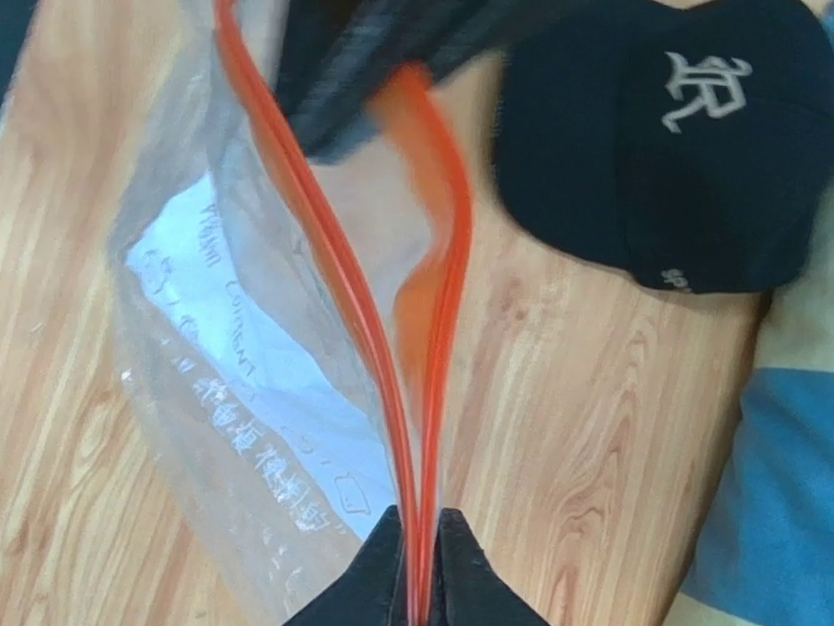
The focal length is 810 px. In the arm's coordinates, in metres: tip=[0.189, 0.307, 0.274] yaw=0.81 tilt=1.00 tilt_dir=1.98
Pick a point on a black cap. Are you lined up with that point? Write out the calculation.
Black cap: pixel (682, 137)
Where the gripper would land if it went straight down: (134, 478)
Offset right in the image ≈ 0.275 m
Offset up in the image ≈ 0.181 m
Image right, in the arm's axes = (cos(yaw), sin(yaw)) = (cos(0.81), sin(0.81)) = (0.689, 0.724)
Image up, in the arm's axes = (-sin(yaw), cos(yaw)) = (-0.724, 0.689)
Move = offset right × image right + offset up × image up = 0.275 × (0.689, 0.724) + 0.181 × (-0.724, 0.689) = (0.058, 0.324) m
New position = tip + move = (0.189, 0.307) + (0.058, 0.324) = (0.247, 0.631) m
Distance to move = √(0.058² + 0.324²) = 0.329 m
Lined up (within 0.02 m)? 0.329 ≥ 0.02, so no
